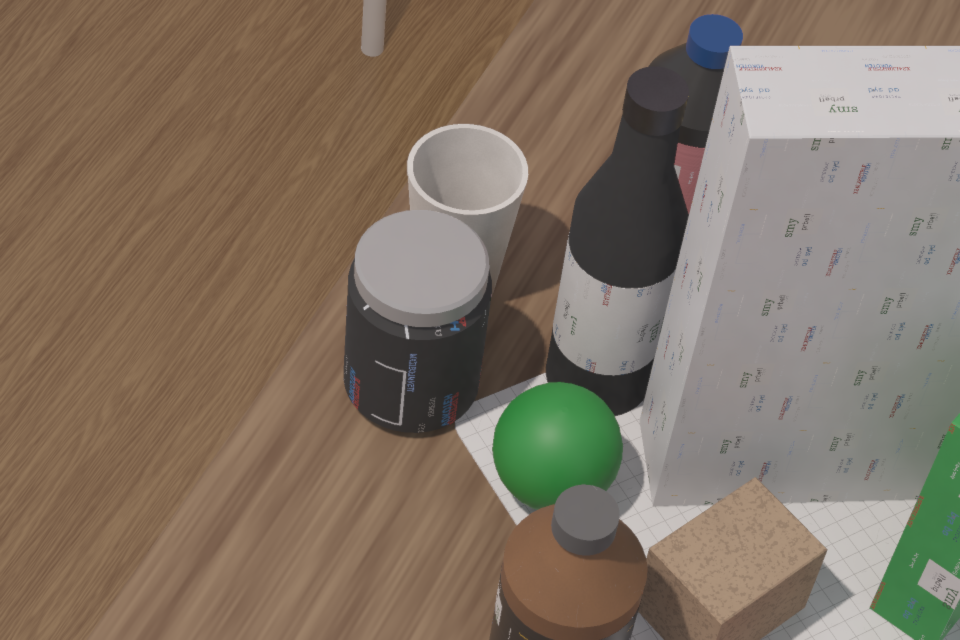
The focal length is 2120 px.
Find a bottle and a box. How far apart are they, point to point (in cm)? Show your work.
Bottle: pixel (571, 572), depth ≈ 97.2 cm
Box: pixel (731, 570), depth ≈ 105.6 cm
Offset in the image plane ≈ 8.4 cm
Depth offset = 105.6 - 97.2 = 8.4 cm
Straight-line distance = √(offset in the image plane² + depth offset²) = √(8.4² + 8.4²) = 11.9 cm
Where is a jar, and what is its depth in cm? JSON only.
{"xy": [416, 321], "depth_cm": 108.4}
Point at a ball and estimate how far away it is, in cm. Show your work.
Position in the image: (556, 443)
Edge pixels: (493, 459), (618, 424)
Size in the image = √((618 - 493)² + (459 - 424)²) = 130 px
Real size ≈ 6.8 cm
Distance from the camera = focal length · real size / size in the image = 2120 · 6.8 / 130 = 110.9 cm
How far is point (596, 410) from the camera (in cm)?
110.3
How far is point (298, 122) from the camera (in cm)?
256.6
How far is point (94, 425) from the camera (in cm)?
227.2
